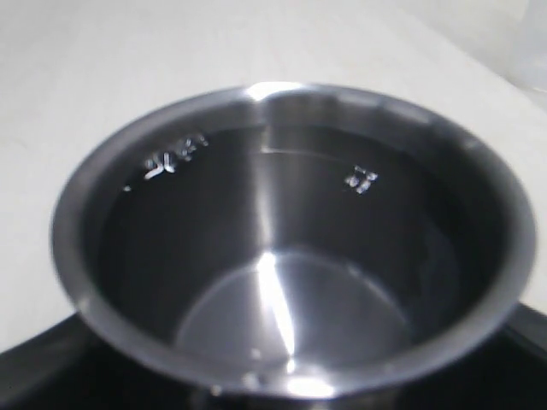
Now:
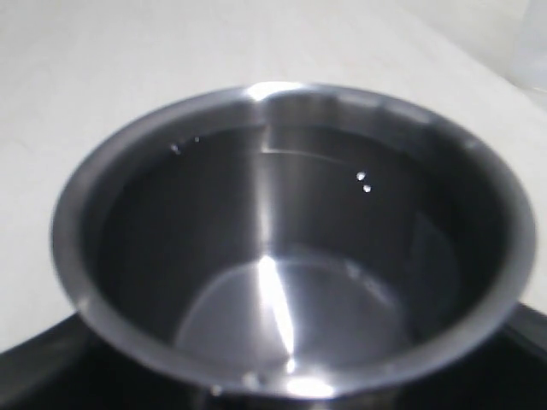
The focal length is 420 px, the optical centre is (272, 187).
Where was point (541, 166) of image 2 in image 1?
[541, 166]
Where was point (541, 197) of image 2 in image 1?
[541, 197]
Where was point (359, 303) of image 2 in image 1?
[360, 304]
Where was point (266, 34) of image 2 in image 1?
[265, 33]
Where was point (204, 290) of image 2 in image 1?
[205, 291]
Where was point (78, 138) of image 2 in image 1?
[77, 138]
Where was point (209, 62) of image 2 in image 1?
[209, 62]
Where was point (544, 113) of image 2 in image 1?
[544, 113]
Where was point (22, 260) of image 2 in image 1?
[22, 260]
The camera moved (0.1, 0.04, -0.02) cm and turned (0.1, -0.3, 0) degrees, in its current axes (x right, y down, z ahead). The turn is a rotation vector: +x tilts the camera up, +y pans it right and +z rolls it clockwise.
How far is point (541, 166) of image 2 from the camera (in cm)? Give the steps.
Same point in image 1: (541, 166)
Lens distortion: small
Without the rotation = (541, 166) rotated by (-0.1, 0.3, 0) degrees = (544, 167)
Parallax in x = 544 - 541 = 3 px, too small to triangulate
Estimated depth ≈ 21.2 cm
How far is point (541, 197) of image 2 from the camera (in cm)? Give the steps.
Same point in image 1: (541, 197)
Lens distortion: small
Without the rotation = (541, 197) rotated by (-0.1, 0.3, 0) degrees = (544, 198)
Parallax in x = 544 - 541 = 3 px, too small to triangulate
Estimated depth ≈ 19.4 cm
